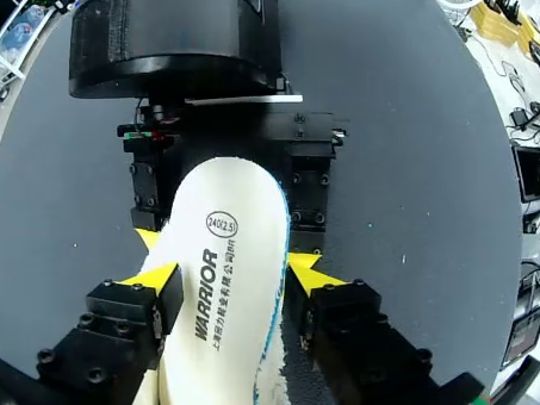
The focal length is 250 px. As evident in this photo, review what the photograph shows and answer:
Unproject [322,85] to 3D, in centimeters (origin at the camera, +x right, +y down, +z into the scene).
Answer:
(4.4, -9.2, 18.3)

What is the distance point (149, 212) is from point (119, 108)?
0.13 m

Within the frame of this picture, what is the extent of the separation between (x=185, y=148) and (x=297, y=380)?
0.554 ft

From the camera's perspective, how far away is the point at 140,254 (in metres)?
0.17

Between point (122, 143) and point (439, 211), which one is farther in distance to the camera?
point (122, 143)

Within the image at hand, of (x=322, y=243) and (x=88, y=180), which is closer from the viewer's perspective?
(x=322, y=243)

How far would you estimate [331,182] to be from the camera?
16.8cm

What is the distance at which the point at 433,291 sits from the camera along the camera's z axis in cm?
14.6

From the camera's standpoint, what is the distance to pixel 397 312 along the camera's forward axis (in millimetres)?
147

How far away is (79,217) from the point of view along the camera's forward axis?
18.0cm

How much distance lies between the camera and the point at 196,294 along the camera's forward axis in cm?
11.2

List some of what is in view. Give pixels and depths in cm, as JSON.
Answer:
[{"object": "insole", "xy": [215, 312], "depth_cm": 10.1}]

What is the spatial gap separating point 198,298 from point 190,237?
0.03 meters

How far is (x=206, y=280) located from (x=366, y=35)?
0.802ft

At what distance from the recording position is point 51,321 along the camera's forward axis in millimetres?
163

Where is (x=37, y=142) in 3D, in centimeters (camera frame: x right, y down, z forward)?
(-28.7, -6.7, 20.8)

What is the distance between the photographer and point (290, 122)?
10.4 centimetres

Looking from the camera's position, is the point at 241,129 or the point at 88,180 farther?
the point at 88,180
